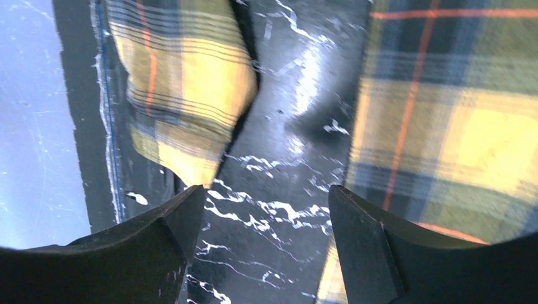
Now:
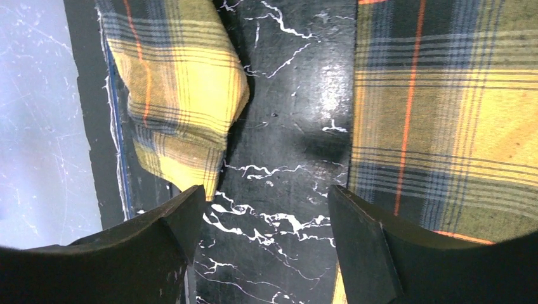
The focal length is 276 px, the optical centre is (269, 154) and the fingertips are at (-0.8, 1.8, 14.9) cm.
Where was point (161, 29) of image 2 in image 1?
[172, 19]
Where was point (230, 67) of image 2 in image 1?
[240, 63]
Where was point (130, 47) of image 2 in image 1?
[136, 34]
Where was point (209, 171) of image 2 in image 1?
[210, 160]
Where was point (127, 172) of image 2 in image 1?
[117, 154]
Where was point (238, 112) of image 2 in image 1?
[244, 107]
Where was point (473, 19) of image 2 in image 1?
[470, 43]
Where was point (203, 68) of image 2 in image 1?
[213, 62]
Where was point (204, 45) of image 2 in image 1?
[215, 38]
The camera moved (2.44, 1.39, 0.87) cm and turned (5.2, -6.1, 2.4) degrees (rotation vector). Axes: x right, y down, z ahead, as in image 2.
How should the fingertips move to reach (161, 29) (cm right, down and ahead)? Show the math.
In image 1: (172, 19)
Lens distortion: small
Corrected for the turn = (172, 19) rotated by (-5.2, 6.1, -2.4) degrees = (202, 56)
Shift in x = 202 - 161 = 41 px
Pixels from centre = 202 - 269 = -67 px
Depth = (focal length · move right - pixels from centre · move ahead) / shift = (276 · 2.44 - (-67) · 0.87) / 41 = (673.44 - (-58.29)) / 41 = 731.73 / 41 = 17.8 cm
Right of the camera = (x - centre x) · depth / focal length = (161 - 269) · 17.8 / 276 = -7.0 cm
Down from the camera = (y - centre y) · depth / focal length = (29 - 154) · 17.8 / 276 = -8.1 cm
Offset = (right, down, depth) - fingertips = (-7.0, -8.1, 17.8) - (-0.8, 1.8, 14.9) = (-6.2, -9.9, 2.9) cm
Between the fingers? no
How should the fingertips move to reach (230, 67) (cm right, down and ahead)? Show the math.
In image 1: (240, 63)
Lens distortion: small
Corrected for the turn = (240, 63) rotated by (-5.2, 6.1, -2.4) degrees = (267, 91)
Shift in x = 267 - 230 = 37 px
Pixels from centre = 267 - 269 = -2 px
Depth = (focal length · move right - pixels from centre · move ahead) / shift = (276 · 2.44 - (-2) · 0.87) / 37 = (673.44 - (-1.74)) / 37 = 675.18 / 37 = 18.2 cm
Right of the camera = (x - centre x) · depth / focal length = (230 - 269) · 18.2 / 276 = -2.6 cm
Down from the camera = (y - centre y) · depth / focal length = (67 - 154) · 18.2 / 276 = -5.7 cm
Offset = (right, down, depth) - fingertips = (-2.6, -5.7, 18.2) - (-0.8, 1.8, 14.9) = (-1.8, -7.5, 3.3) cm
Between the fingers? no
